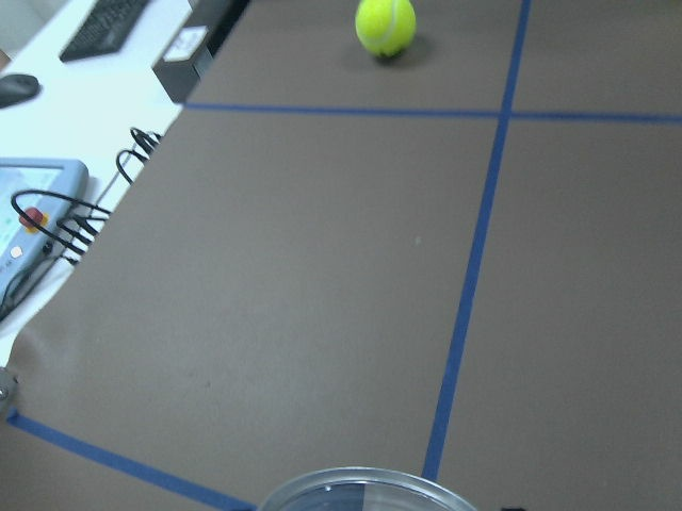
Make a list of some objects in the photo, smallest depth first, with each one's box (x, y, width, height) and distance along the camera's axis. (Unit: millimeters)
1. yellow tennis ball: [355, 0, 61, 57]; 550 mm
2. black box: [152, 0, 97, 102]; 794 mm
3. black computer mouse: [0, 73, 40, 35]; 979 mm
4. black keyboard: [60, 0, 89, 62]; 1050 mm

